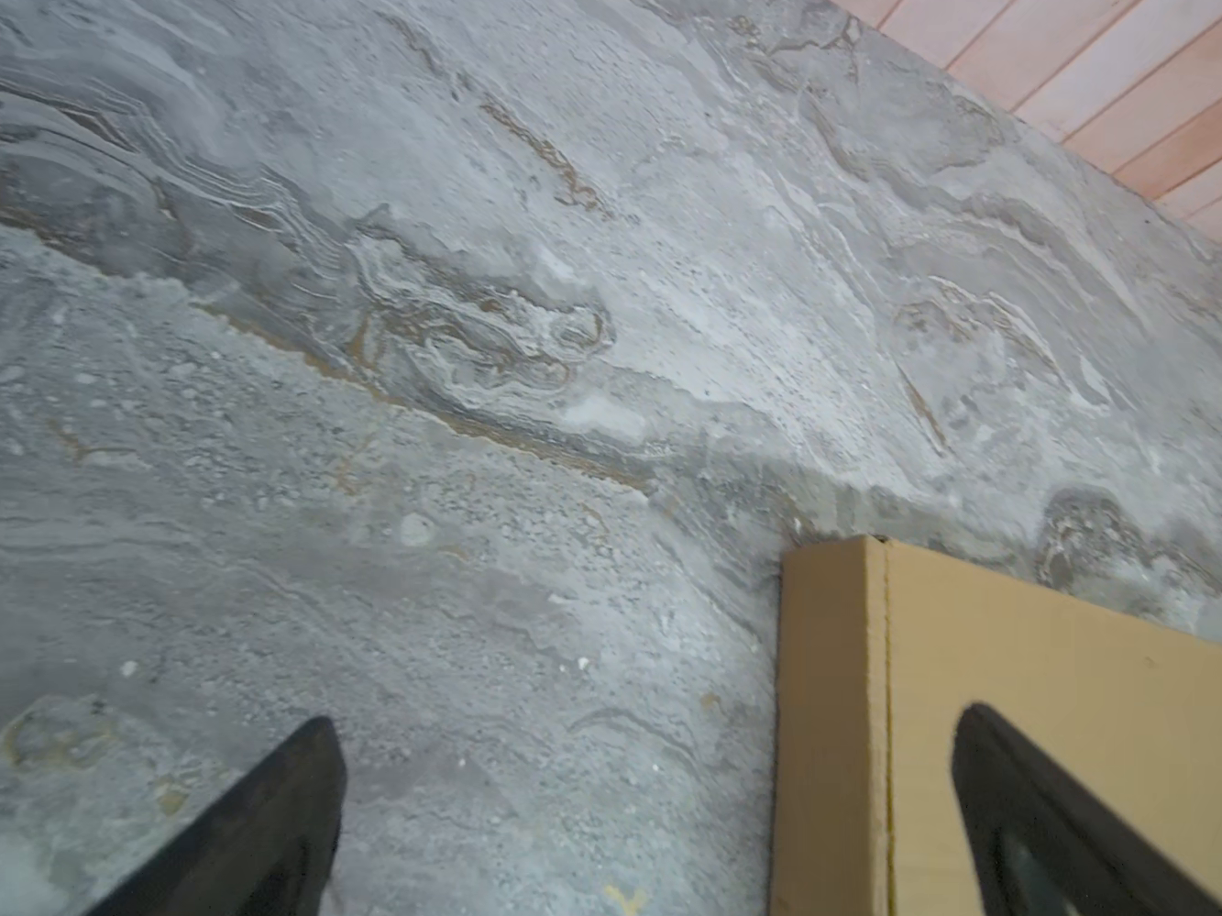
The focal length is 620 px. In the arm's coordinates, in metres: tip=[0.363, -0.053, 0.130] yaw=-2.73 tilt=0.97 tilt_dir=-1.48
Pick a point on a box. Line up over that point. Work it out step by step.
Box: at (912, 634)
Spot straight below the gripper: (477, 724)
Offset right in the picture ≈ 0.138 m
Offset up in the picture ≈ 0.025 m
Picture right, in the arm's axes = (cos(yaw), sin(yaw)) = (cos(-2.73), sin(-2.73)) = (-0.916, -0.400)
Picture up, in the arm's axes = (-sin(yaw), cos(yaw)) = (0.400, -0.916)
Move = offset right * picture right + offset up * picture up = 0.138 * (-0.916, -0.400) + 0.025 * (0.400, -0.916) = (-0.116, -0.078) m
Target = tip + move = (0.363, -0.053) + (-0.116, -0.078) = (0.247, -0.131) m
Length of the move = sqrt((-0.116)^2 + (-0.078)^2) = 0.140 m
Lined up before the move (within 0.02 m)? 0.140 >= 0.02, so no
